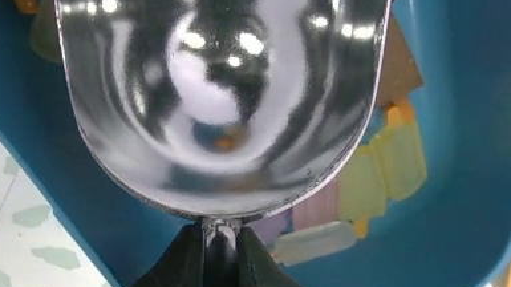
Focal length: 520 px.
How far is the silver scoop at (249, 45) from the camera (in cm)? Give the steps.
Real span ≈ 6.7 cm
Edge pixels: (61, 45), (382, 45)
Span in the image = 382 - 61 = 321 px
Distance = focal length · real span / span in the image = 520 · 6.7 / 321 = 10.9 cm
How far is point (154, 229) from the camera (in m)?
0.162
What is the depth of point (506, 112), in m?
0.115
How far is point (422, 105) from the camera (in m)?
0.149
